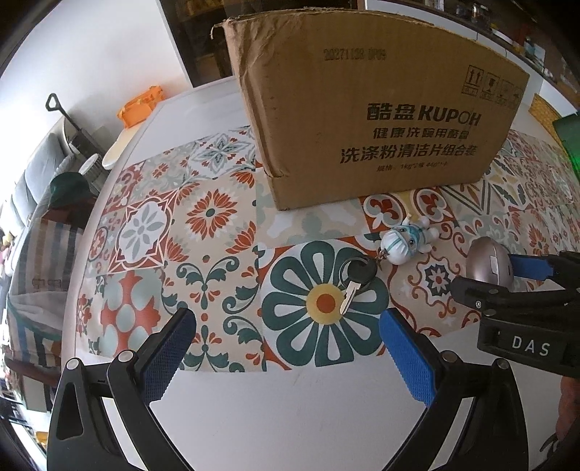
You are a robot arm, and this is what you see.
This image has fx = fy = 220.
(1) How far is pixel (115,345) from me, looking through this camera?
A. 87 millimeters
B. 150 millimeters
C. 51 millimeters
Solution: B.
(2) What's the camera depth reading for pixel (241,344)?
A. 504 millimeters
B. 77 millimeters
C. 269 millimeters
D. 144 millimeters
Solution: D.
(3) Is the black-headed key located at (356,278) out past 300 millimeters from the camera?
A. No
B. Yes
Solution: A.
